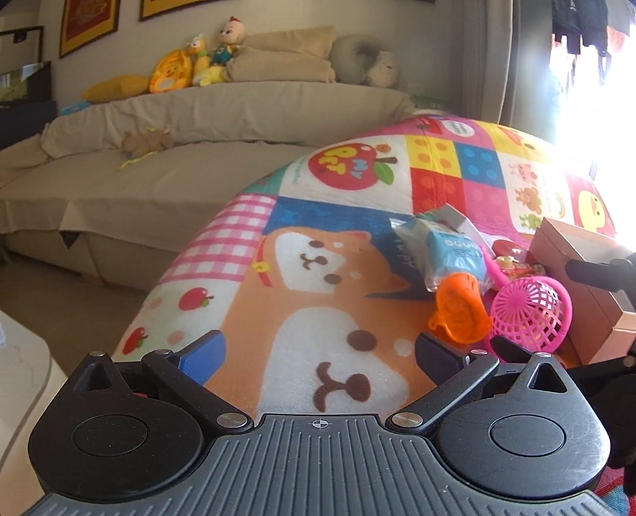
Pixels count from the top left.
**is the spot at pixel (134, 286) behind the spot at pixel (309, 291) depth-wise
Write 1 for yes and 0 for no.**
1

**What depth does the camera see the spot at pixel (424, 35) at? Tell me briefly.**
From where the picture was taken, the spot at pixel (424, 35) is about 1.019 metres away.

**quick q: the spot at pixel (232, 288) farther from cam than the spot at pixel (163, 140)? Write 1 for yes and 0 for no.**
0

